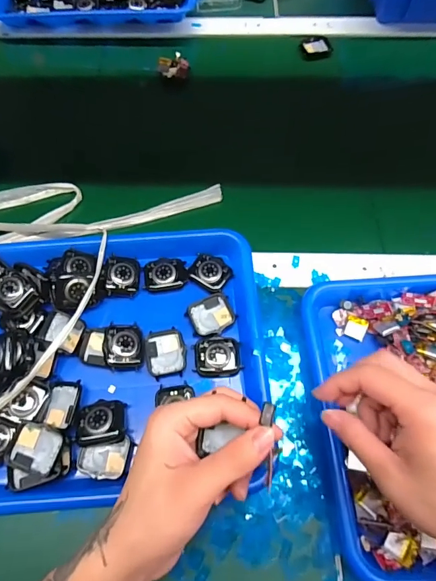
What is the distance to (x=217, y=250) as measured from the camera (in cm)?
43.1

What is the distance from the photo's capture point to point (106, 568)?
0.233 metres

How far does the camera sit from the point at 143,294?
41.4 centimetres

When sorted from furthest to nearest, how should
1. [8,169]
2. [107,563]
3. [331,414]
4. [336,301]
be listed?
[8,169] > [336,301] > [331,414] > [107,563]

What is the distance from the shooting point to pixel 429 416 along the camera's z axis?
0.806 ft

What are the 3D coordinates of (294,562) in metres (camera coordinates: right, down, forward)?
(0.062, 0.219, 0.333)

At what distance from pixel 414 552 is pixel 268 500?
111 mm

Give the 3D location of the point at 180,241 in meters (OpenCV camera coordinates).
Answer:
(-0.042, -0.054, 0.427)

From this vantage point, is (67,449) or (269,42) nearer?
(67,449)

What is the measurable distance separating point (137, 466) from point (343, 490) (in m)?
0.177

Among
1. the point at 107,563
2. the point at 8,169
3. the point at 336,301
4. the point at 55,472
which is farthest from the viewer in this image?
the point at 8,169

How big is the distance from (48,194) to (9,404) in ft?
0.833

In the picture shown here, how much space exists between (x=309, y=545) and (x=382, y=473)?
0.413 feet

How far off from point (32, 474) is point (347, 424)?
25.7 centimetres

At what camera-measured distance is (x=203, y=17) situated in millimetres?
606

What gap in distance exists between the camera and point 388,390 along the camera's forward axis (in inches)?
10.33

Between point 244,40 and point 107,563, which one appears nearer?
point 107,563

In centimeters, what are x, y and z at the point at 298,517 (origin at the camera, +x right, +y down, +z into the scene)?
(6.7, 19.2, 34.7)

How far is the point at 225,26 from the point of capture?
1.979ft

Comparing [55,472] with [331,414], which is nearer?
[331,414]

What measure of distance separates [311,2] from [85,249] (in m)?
0.585

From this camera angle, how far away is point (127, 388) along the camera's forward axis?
15.07 inches

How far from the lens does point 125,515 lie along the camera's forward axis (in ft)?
0.790
